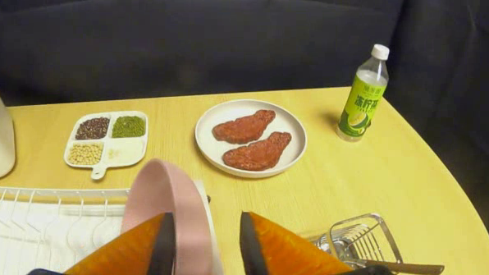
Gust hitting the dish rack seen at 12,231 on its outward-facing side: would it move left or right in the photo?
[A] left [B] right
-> B
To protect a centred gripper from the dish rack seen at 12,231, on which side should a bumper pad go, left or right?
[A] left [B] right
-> A
